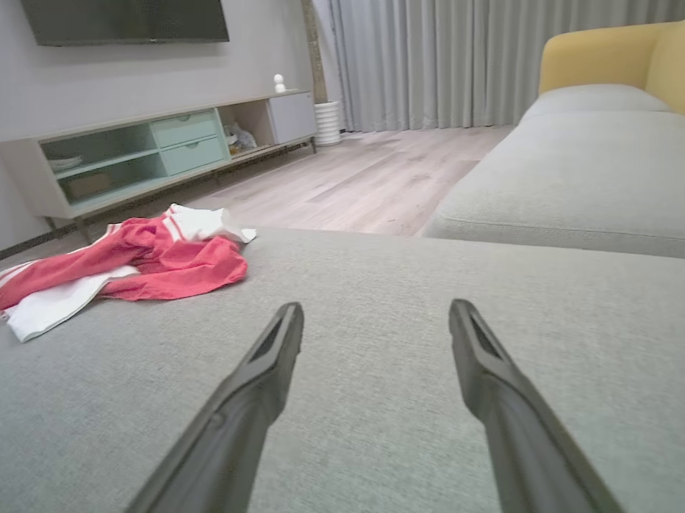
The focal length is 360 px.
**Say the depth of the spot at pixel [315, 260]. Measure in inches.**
16.0 in

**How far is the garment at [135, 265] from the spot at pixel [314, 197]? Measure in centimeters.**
161.3 cm

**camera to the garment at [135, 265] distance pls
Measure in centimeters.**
44.8 cm

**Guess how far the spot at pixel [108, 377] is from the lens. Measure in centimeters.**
28.4 cm

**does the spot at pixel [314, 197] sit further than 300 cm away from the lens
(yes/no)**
no

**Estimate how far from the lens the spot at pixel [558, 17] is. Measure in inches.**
110.5 in

